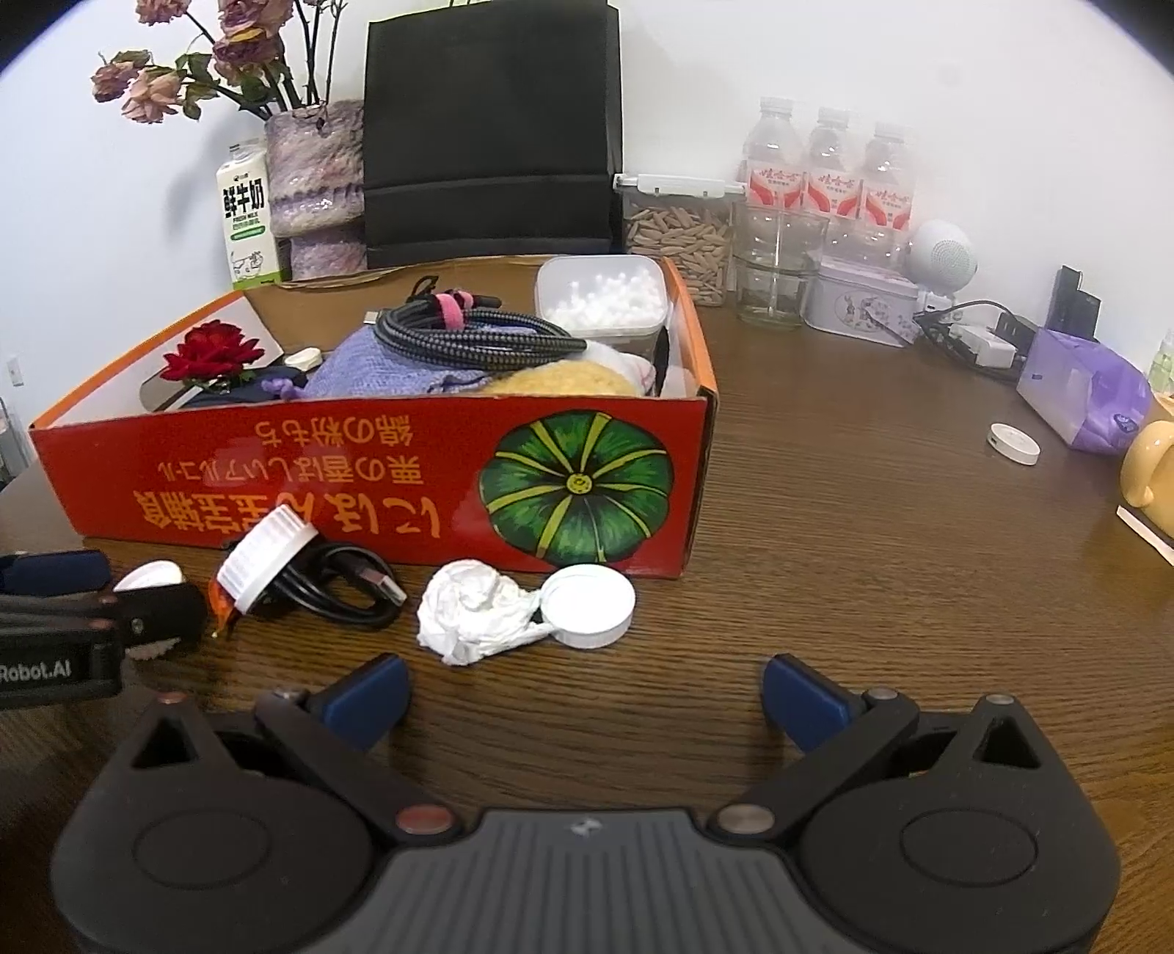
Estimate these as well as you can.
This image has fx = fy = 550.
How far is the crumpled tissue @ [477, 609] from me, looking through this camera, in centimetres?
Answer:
15.7
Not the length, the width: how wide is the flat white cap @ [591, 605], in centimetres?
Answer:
2.9
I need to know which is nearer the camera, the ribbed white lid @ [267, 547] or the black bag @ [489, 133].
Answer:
ribbed white lid
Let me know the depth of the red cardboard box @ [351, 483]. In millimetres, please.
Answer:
171
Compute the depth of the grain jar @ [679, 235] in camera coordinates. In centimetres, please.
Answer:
44.4
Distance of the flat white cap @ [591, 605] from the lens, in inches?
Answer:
6.7
